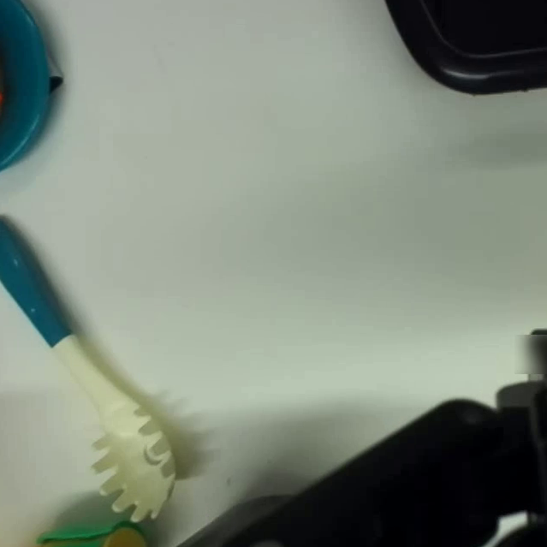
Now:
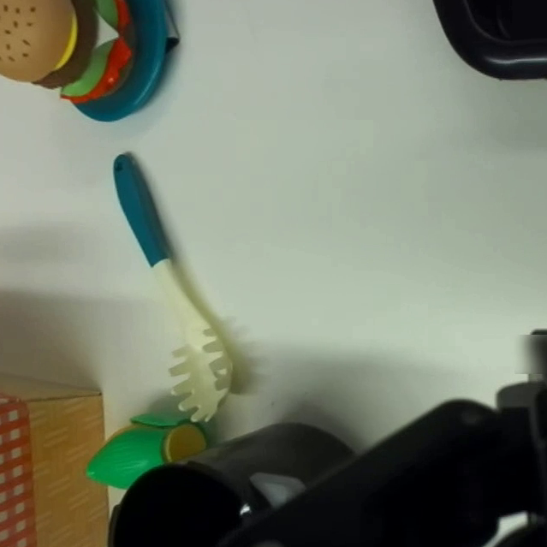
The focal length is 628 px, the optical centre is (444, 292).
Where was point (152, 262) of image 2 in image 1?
[52, 341]
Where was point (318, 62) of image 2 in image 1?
[247, 95]
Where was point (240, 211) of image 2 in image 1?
[163, 268]
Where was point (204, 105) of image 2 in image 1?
[103, 152]
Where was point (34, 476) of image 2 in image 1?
out of view
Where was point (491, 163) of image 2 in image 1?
[459, 183]
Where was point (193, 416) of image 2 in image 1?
[134, 515]
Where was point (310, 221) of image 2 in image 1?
[255, 267]
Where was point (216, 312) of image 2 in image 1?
[142, 389]
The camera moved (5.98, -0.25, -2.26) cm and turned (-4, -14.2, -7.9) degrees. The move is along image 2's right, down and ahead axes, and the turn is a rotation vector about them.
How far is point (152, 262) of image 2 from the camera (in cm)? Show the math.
In image 1: (52, 341)
Lens distortion: small
With the camera's turn undone = (52, 341) rotated by (4, 14.2, 7.9) degrees = (243, 256)
Parallax in x = 243 - 152 = 91 px
Pixels from centre = 243 - 444 = -201 px
Depth = (focal length * move right - pixels from centre * move ahead) / parallax = (628 * 5.98 - (-201) * (-2.26)) / 91 = (3755.44 - 454.26) / 91 = 3301.18 / 91 = 36.3 cm
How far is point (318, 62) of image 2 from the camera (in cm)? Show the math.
In image 1: (247, 95)
Lens distortion: small
With the camera's turn undone = (247, 95) rotated by (4, 14.2, 7.9) degrees = (437, 40)
Parallax in x = 437 - 318 = 119 px
Pixels from centre = 437 - 444 = -7 px
Depth = (focal length * move right - pixels from centre * move ahead) / parallax = (628 * 5.98 - (-7) * (-2.26)) / 119 = (3755.44 - 15.82) / 119 = 3739.62 / 119 = 31.4 cm
